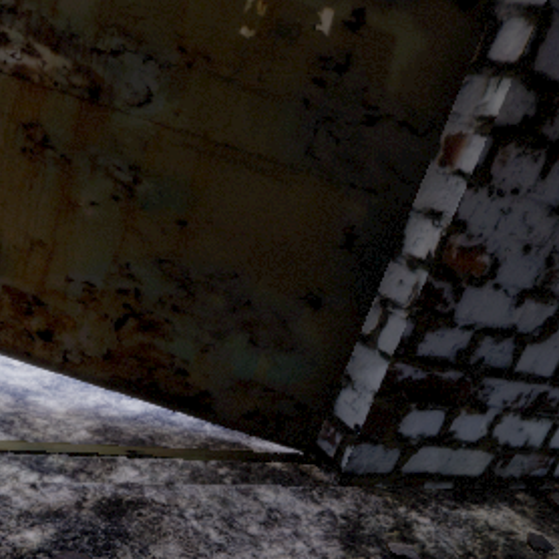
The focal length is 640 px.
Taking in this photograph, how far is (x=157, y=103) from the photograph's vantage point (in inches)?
135

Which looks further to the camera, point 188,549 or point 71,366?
point 71,366

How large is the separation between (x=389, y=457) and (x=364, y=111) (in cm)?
190

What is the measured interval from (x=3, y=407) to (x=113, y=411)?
0.68 meters

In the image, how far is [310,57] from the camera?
3.39 meters

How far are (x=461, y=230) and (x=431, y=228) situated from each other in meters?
0.14

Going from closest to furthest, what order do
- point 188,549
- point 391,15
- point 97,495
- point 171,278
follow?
point 188,549, point 97,495, point 391,15, point 171,278

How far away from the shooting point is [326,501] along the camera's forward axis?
3.38m

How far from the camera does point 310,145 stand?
3472 millimetres

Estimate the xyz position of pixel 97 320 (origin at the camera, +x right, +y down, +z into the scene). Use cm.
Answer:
(-106, 25, 364)

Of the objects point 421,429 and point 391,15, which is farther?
point 421,429

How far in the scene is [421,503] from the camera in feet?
12.3

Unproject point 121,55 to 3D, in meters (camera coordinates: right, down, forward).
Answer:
(-0.81, -1.11, 3.37)

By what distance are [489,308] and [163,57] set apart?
7.11 ft

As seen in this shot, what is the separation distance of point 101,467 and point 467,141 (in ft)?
7.73

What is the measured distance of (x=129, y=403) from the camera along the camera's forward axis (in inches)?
161

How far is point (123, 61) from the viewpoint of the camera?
338cm

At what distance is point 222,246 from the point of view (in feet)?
11.7

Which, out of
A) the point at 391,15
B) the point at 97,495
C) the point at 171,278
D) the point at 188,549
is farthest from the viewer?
the point at 171,278

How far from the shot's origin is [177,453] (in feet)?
10.8

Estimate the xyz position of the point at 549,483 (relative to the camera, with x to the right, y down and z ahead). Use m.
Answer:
(1.91, 1.48, 4.64)

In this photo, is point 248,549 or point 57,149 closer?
point 248,549

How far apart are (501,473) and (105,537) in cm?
288
